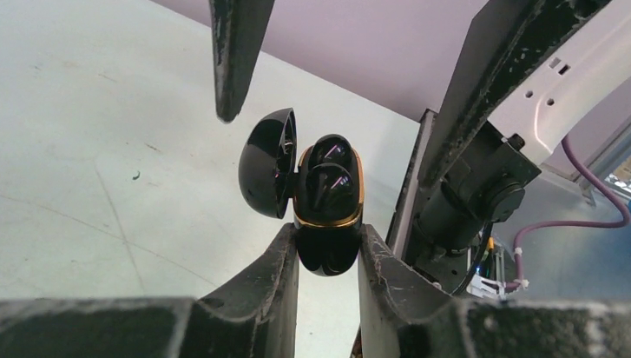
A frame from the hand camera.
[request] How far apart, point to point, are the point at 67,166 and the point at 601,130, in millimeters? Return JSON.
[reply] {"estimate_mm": 744}
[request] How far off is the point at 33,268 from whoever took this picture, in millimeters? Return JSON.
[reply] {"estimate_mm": 283}
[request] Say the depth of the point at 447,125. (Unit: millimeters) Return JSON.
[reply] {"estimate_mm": 132}
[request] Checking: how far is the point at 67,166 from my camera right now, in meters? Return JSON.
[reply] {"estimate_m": 0.361}
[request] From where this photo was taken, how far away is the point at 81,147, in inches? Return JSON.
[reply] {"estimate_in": 15.1}
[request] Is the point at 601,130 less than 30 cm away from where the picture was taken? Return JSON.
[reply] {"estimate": false}
